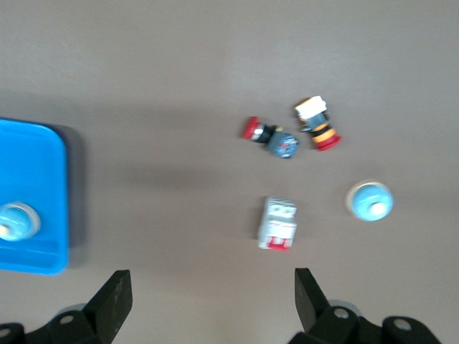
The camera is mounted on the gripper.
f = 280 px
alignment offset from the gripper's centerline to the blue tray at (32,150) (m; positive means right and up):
(-0.309, 0.064)
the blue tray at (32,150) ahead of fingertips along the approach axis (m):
0.296
